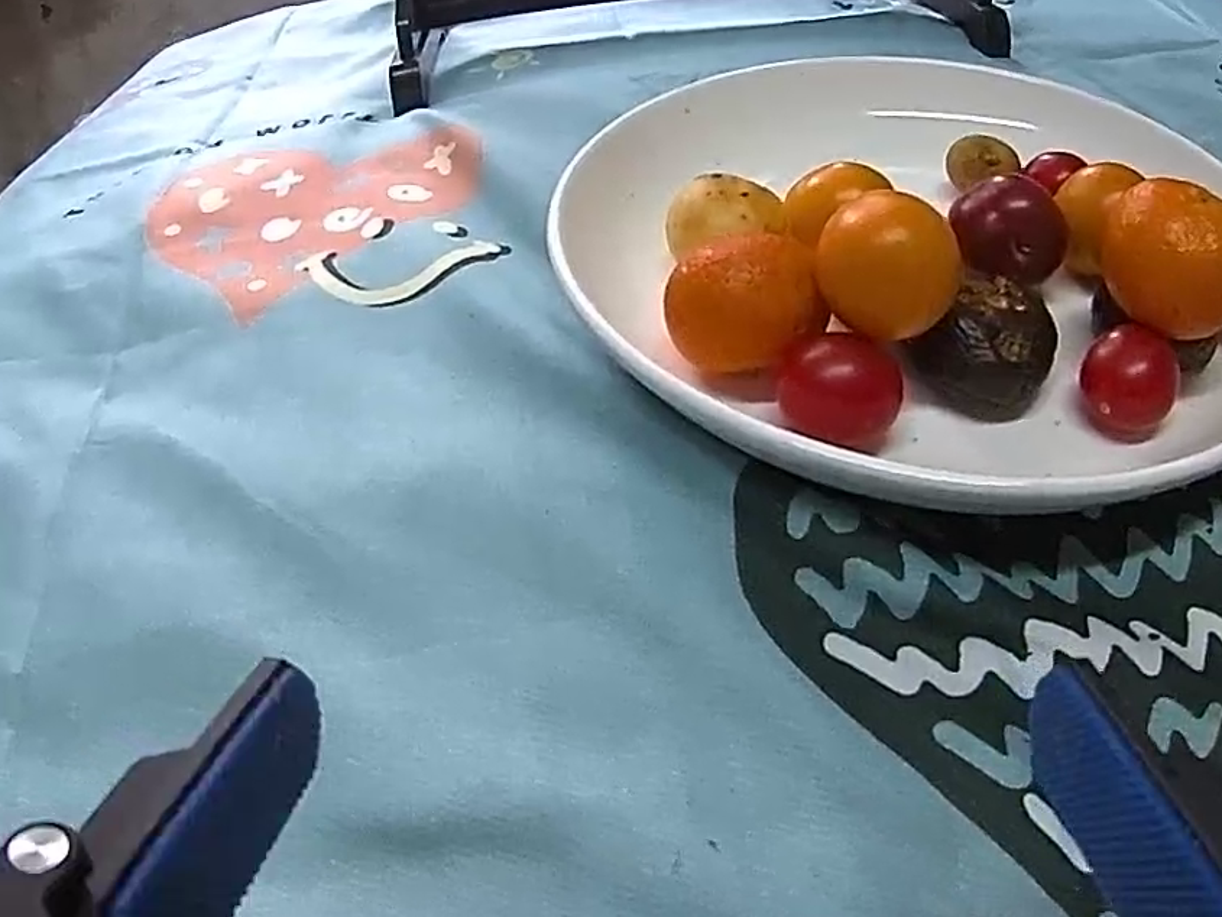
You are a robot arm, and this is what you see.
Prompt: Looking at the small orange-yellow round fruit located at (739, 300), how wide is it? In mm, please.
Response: Approx. 40mm.

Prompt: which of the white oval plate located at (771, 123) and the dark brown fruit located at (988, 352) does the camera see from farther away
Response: The white oval plate.

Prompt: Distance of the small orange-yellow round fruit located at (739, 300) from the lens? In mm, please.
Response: Approx. 225mm.

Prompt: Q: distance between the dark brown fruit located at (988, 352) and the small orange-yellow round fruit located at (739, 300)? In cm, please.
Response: Approx. 6.8cm.

